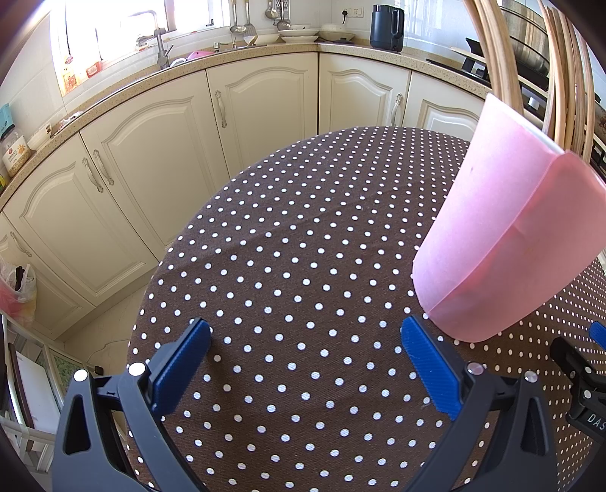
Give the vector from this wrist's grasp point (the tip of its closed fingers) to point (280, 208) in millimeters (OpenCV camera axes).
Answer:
(-18, -67, 35)

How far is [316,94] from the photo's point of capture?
2.625 feet

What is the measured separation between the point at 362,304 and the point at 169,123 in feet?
2.517

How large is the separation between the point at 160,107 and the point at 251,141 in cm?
38.1

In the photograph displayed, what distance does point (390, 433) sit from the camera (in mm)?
82

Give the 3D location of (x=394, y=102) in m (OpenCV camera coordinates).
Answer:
(0.275, -0.464, 0.572)

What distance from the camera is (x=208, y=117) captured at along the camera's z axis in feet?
2.061

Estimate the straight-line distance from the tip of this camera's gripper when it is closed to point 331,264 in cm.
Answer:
3.3

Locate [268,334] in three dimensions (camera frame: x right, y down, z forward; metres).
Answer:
(-0.019, 0.041, 0.112)

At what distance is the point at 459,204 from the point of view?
0.085 metres

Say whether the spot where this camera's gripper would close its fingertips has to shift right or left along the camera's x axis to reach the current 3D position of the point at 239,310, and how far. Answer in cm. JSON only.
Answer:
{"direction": "left", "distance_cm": 3.5}

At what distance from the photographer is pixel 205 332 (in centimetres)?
10.4

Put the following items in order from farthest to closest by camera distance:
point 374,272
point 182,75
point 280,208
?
point 182,75, point 280,208, point 374,272

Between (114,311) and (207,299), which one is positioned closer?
(207,299)

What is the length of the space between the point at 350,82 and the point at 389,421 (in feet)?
2.934

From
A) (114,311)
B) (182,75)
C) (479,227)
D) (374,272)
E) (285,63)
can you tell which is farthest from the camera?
(114,311)

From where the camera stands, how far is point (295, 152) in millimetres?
213

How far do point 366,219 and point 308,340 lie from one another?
0.305 ft

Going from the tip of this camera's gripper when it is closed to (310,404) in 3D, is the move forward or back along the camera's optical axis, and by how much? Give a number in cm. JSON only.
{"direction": "back", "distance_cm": 3.7}

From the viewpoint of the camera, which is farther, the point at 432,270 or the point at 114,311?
the point at 114,311

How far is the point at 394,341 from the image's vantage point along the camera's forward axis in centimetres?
11.1

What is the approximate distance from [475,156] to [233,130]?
2.734 feet

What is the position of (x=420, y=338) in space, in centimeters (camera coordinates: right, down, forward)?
(5.2, 3.9, 9.1)

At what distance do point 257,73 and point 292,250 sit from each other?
782 mm

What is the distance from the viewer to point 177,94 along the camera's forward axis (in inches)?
19.91

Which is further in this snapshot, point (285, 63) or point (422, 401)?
point (285, 63)

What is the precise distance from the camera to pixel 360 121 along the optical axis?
73.6 cm
